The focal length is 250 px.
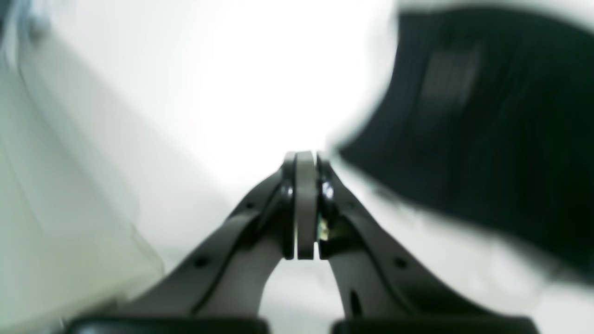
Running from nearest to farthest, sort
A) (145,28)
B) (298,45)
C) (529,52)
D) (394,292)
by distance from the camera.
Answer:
(394,292) < (529,52) < (298,45) < (145,28)

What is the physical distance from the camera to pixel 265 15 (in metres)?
0.292

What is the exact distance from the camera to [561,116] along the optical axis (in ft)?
0.580

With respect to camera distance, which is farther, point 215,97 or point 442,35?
point 215,97

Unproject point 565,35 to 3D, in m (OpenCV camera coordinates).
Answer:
(0.184, -0.094, 0.171)

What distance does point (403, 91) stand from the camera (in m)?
0.228

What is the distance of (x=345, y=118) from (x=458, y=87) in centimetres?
9.8

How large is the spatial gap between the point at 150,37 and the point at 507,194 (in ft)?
1.591

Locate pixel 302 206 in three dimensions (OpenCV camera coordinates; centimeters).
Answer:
(0.0, 1.4, 9.4)

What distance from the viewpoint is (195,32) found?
13.36 inches

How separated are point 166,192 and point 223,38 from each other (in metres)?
0.242

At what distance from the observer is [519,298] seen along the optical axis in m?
0.199

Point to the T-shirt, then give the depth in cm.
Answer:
(487, 116), 19.9 cm

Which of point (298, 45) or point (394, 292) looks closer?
point (394, 292)

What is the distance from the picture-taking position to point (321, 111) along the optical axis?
0.265 m

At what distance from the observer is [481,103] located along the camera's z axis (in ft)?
0.654

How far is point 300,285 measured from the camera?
0.284 m

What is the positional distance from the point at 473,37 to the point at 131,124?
1.572 ft
